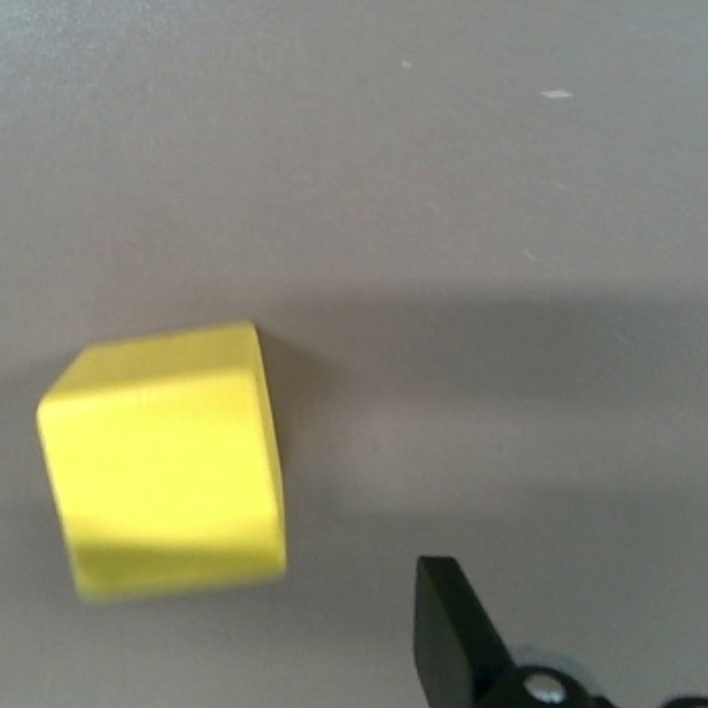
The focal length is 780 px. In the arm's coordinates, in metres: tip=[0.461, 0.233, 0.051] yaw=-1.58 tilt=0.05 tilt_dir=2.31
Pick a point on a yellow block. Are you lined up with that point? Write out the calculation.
Yellow block: pixel (170, 462)
Going straight down, the gripper lands at: (196, 562)
Gap right in the picture ≈ -0.005 m
Gap up in the picture ≈ 0.023 m
Picture right, in the arm's axes = (cos(yaw), sin(yaw)) = (cos(-1.58), sin(-1.58)) = (-0.009, -1.000)
Picture up, in the arm's axes = (-sin(yaw), cos(yaw)) = (1.000, -0.009)
Move = gap right × picture right + gap up × picture up = -0.005 × (-0.009, -1.000) + 0.023 × (1.000, -0.009) = (0.023, 0.005) m
New position = tip + move = (0.461, 0.233) + (0.023, 0.005) = (0.484, 0.238) m
Length of the move = √(0.023² + 0.005²) = 0.024 m
Lined up (within 0.02 m)? 0.024 ≥ 0.02, so no
